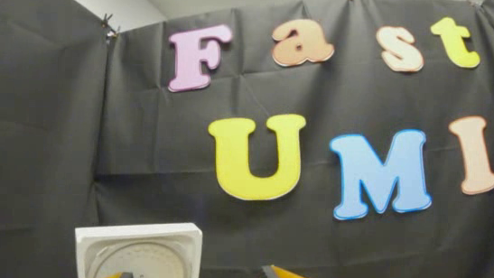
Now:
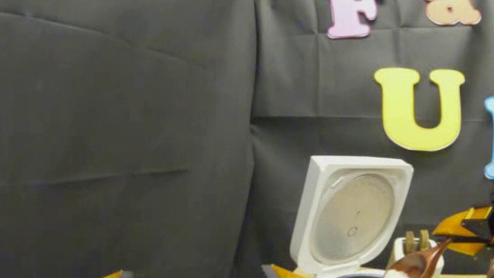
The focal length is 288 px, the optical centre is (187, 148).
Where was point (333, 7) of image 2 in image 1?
[177, 58]
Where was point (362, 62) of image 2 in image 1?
[200, 114]
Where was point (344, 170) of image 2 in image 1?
[105, 241]
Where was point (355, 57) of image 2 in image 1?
[193, 109]
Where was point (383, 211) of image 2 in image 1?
[176, 272]
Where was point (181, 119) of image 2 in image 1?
[13, 181]
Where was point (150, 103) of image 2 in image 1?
out of view
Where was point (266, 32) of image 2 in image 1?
[113, 87]
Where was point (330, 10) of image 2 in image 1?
[175, 61]
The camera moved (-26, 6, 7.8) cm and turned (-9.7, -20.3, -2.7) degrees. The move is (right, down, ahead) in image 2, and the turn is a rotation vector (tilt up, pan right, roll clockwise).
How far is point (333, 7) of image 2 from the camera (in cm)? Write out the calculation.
Match in image 1: (177, 58)
Lens distortion: too large to triangulate
Estimated depth ≈ 111.0 cm
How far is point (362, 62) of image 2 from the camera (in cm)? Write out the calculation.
Match in image 1: (200, 114)
Lens distortion: too large to triangulate
Estimated depth ≈ 99.7 cm
